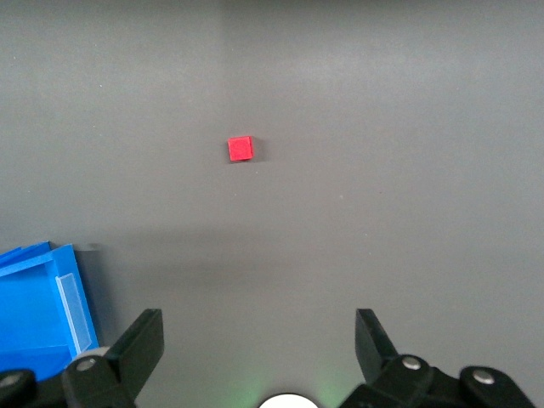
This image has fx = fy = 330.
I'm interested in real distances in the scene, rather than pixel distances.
Measure how far the point at (164, 252) and the point at (311, 291) are from each other.
roughly 29.2 cm

Measure how far the point at (393, 31) and the point at (82, 335) are from each other.
roughly 74.4 cm

Measure how far the point at (456, 257) and the point at (45, 14) are from each other.
roughly 82.6 cm

what is distance of the point at (311, 291) to the camera
roughly 63.5 cm

camera to the point at (164, 252) longer than camera to the point at (393, 31)?
yes

What distance is the point at (214, 247) from the camera at?
roughly 62.0 cm

Depth estimate for the point at (456, 257), please.
roughly 61.1 cm

How far into the scene is the point at (45, 14), counting from the camera?
roughly 53.1 cm

